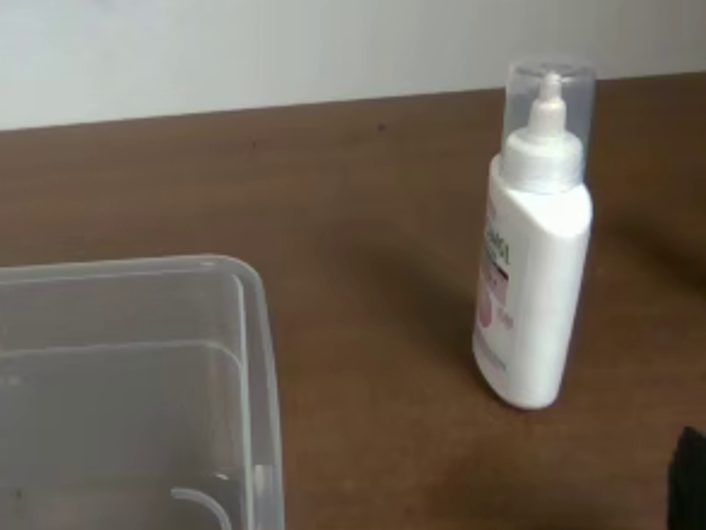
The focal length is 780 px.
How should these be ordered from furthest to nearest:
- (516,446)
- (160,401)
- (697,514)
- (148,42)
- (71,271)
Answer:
(148,42) > (516,446) > (160,401) > (71,271) > (697,514)

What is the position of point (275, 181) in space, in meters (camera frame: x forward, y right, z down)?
(0.513, -0.052, -0.055)

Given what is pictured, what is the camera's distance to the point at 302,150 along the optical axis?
550 mm

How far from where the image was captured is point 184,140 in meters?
0.564

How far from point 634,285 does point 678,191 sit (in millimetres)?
109

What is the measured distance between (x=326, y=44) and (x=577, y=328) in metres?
0.312

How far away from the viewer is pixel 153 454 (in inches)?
11.91

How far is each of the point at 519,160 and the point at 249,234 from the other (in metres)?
0.206

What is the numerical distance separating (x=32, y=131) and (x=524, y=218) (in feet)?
1.434

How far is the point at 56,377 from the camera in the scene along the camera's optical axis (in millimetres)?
276

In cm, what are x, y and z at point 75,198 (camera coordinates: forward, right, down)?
(49.7, -18.4, -4.3)

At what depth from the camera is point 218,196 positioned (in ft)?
1.625

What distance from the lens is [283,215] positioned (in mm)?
478

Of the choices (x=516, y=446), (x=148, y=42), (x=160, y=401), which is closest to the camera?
(x=160, y=401)

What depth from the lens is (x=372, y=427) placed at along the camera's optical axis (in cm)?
33.8

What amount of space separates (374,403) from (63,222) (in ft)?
0.790

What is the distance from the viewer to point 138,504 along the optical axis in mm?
300

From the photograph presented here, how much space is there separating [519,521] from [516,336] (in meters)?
0.069

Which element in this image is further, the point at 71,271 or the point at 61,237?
the point at 61,237

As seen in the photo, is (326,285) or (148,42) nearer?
(326,285)

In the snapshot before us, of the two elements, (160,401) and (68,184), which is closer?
(160,401)

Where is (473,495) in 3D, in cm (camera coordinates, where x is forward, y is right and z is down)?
(31.1, 4.3, 8.6)

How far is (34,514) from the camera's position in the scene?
0.294 metres
